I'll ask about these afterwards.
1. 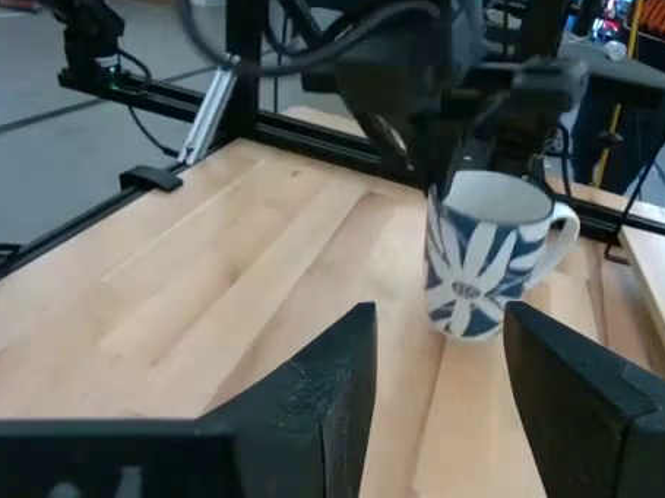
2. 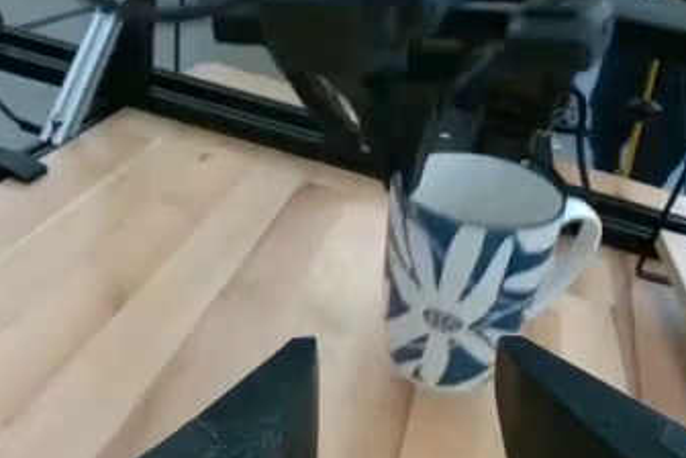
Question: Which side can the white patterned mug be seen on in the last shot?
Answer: right

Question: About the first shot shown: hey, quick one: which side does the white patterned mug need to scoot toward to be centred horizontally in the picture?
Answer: left

